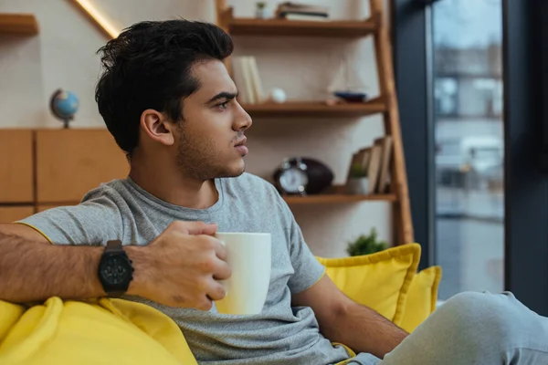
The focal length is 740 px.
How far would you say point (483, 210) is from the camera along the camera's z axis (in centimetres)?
331

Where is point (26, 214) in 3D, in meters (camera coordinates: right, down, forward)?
(-1.14, 0.15, 3.43)

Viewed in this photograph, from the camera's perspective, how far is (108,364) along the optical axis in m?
1.04

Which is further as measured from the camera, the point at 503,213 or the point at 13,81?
the point at 13,81

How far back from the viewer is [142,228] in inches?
55.8

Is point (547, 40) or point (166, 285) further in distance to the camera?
point (547, 40)

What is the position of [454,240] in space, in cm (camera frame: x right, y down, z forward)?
(89, 29, 368)

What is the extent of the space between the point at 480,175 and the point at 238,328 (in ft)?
7.05

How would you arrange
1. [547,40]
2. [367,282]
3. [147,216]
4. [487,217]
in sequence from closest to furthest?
[147,216] → [367,282] → [547,40] → [487,217]

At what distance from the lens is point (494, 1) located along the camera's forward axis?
3.30 meters

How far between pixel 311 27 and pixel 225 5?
17.1 inches

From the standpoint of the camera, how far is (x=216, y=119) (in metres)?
1.54

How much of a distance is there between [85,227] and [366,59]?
114 inches

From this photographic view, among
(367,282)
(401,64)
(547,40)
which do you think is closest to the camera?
(367,282)

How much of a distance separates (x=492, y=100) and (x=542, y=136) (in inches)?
19.2

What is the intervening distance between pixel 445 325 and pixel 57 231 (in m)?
0.65

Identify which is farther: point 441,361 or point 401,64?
point 401,64

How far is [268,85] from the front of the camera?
3.89 m

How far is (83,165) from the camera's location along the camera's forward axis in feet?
11.5

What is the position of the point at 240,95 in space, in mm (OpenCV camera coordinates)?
(-158, -413, 3521)

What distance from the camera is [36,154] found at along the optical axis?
3467 millimetres

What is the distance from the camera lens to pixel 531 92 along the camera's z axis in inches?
112

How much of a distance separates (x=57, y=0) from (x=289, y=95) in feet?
4.21
